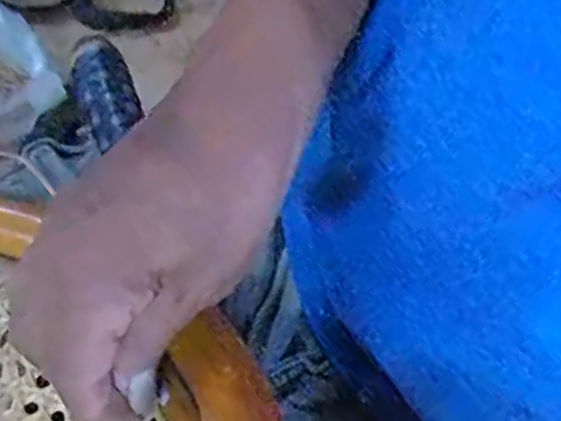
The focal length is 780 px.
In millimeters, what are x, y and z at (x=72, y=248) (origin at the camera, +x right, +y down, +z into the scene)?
(-64, 12, 234)

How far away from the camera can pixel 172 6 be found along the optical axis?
711mm

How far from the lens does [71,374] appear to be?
24.3 centimetres

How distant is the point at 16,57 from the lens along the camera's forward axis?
0.623 meters

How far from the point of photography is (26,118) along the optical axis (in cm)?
56.7

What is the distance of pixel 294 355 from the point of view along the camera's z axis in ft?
1.051

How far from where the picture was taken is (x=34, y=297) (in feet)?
0.806

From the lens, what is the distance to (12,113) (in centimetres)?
56.8

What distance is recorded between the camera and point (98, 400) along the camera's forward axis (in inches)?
9.71

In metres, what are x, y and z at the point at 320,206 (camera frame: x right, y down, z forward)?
(0.014, -0.001, 0.282)

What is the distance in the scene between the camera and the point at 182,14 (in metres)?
0.698
